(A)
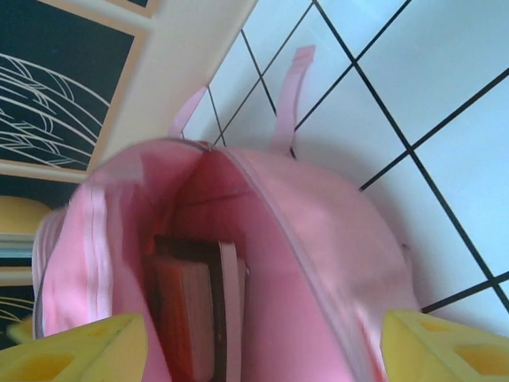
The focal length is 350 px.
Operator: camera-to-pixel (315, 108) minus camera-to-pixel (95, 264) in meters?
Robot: ~0.159 m
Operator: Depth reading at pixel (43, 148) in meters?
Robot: ~0.602 m
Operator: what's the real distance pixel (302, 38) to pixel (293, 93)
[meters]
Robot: ~0.057 m
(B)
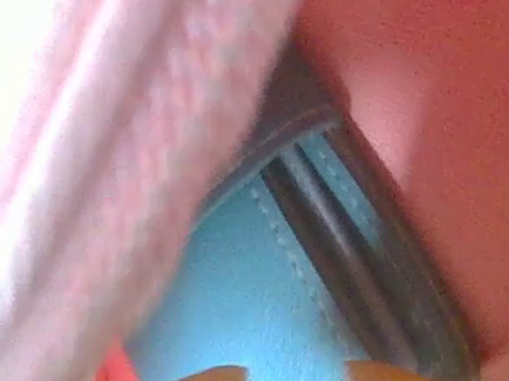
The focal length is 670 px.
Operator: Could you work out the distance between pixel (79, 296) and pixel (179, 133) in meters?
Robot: ~0.018 m
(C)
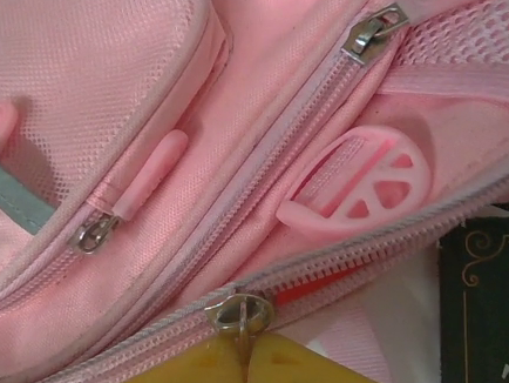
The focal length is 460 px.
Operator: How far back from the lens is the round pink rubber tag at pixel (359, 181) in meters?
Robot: ~0.118 m
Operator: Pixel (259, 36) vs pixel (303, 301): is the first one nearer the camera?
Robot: No
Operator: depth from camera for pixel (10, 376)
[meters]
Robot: ~0.130 m
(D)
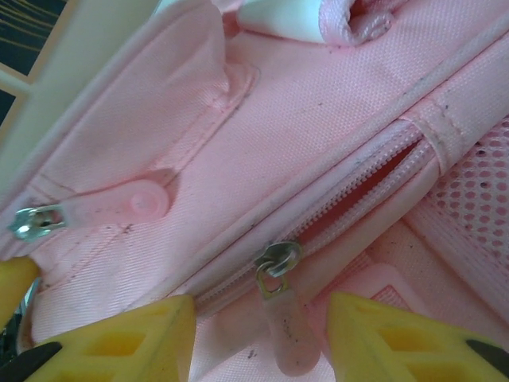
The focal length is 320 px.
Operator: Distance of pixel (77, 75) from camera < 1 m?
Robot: Yes
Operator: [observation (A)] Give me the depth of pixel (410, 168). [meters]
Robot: ~0.248 m
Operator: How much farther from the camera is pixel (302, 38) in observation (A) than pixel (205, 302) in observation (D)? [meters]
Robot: 0.271 m
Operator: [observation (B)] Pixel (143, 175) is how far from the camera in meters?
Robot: ~0.065 m
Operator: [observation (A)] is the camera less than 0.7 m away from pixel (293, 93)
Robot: Yes
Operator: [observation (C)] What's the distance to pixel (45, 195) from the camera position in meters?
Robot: ~0.141 m
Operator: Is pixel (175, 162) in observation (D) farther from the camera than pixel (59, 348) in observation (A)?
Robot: Yes
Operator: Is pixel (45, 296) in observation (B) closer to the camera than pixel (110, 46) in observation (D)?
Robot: Yes
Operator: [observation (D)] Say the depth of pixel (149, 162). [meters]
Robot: ~0.109 m
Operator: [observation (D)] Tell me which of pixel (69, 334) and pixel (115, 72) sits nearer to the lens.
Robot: Pixel (69, 334)
